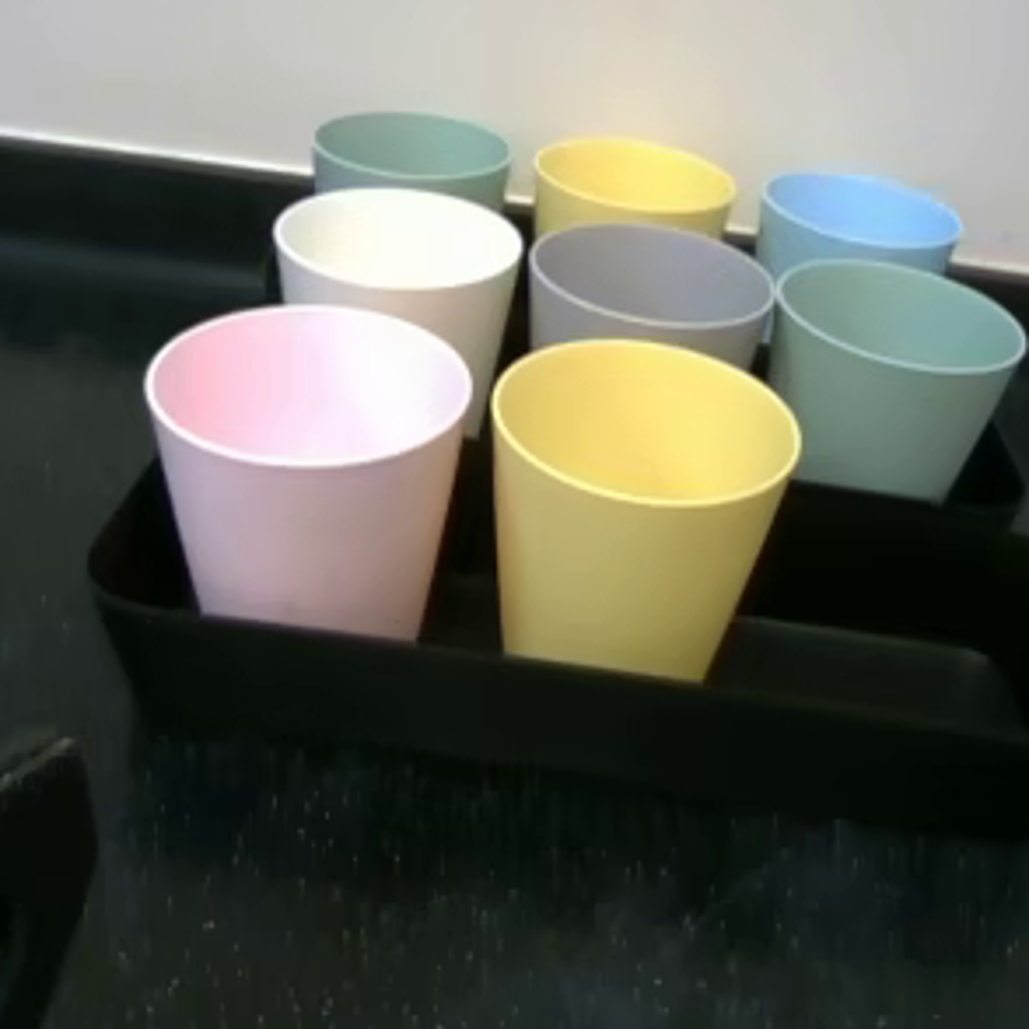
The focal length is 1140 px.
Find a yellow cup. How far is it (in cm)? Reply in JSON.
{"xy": [645, 449], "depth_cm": 31.7}
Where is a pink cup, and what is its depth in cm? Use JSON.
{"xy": [309, 397], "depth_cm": 31.0}
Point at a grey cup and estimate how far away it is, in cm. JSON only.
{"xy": [645, 281], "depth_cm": 38.8}
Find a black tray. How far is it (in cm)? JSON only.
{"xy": [950, 663], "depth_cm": 35.2}
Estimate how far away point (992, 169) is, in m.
0.494
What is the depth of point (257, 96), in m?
0.506
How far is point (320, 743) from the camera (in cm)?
29.6
